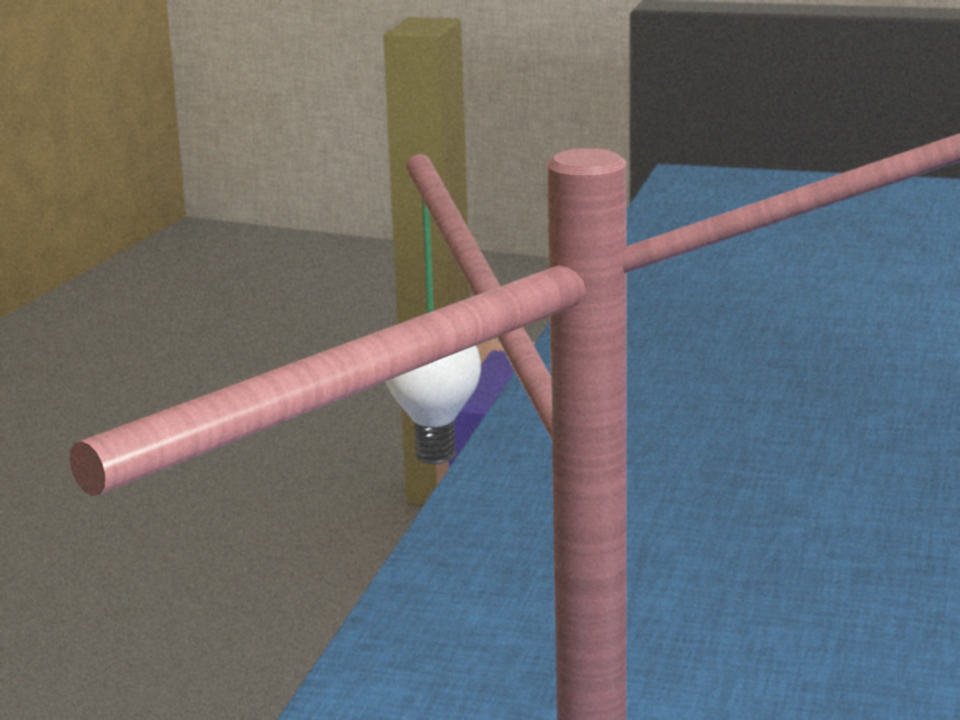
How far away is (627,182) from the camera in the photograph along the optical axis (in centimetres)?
388.7

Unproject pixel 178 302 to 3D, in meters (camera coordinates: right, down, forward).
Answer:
(-0.604, -0.115, 3.833)

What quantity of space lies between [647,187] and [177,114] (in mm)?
2623

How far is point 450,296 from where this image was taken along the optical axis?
9.221ft

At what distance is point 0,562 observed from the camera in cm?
282.1

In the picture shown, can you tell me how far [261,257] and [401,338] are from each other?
3595 mm

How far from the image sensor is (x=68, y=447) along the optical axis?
10.482 feet

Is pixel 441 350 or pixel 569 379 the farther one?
pixel 569 379

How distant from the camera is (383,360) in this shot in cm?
50.9

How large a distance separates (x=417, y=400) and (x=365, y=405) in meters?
2.576

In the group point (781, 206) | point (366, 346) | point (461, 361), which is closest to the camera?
point (366, 346)

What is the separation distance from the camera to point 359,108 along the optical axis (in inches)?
160.52

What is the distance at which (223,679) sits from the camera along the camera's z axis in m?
2.499

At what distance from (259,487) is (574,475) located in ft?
8.105

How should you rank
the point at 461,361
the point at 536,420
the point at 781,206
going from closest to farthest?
1. the point at 781,206
2. the point at 461,361
3. the point at 536,420

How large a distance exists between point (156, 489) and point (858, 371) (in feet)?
6.044

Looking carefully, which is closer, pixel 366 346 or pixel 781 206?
pixel 366 346

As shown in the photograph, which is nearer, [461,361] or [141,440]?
[141,440]

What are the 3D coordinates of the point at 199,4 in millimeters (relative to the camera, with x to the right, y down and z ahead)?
(-608, -770, 4145)

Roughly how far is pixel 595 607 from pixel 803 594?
49.5 cm

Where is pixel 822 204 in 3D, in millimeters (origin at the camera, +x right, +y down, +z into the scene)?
(100, -45, 556)

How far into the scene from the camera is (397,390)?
0.755 m

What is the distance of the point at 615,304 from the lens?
1.889ft
